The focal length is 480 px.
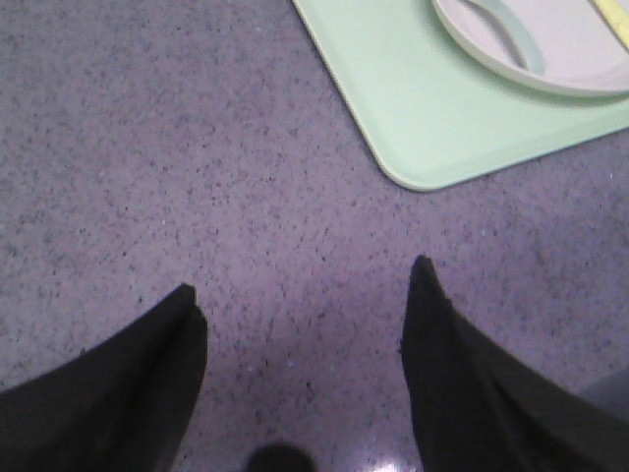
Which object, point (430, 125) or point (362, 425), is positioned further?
point (430, 125)

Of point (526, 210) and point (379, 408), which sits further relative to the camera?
point (526, 210)

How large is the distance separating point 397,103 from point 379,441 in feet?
0.773

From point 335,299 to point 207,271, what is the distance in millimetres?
81

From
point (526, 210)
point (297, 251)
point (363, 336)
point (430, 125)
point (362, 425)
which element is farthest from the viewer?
point (430, 125)

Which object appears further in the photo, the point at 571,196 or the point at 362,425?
the point at 571,196

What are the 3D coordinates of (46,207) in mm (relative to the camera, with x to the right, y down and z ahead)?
(-173, -4, 313)

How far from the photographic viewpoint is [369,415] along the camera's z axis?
0.269 m

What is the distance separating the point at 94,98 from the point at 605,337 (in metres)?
0.380

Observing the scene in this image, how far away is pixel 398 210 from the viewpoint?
0.329 meters

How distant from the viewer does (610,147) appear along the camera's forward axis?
0.367 m

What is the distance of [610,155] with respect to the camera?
36.4 cm

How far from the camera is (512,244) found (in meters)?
0.324

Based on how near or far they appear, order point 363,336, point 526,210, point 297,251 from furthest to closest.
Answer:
point 526,210, point 297,251, point 363,336

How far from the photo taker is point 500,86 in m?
0.386

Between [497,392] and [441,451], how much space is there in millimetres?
25

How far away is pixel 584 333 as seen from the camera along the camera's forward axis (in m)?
0.299

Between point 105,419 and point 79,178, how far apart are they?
28.7cm

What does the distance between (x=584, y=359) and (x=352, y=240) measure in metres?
0.156

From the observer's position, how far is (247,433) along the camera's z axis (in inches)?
10.27

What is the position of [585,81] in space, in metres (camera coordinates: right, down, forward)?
(0.219, -0.108, 0.395)

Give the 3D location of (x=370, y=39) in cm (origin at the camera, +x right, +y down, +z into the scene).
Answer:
(4.5, -14.4, 40.0)

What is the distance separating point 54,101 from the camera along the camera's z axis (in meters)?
0.351
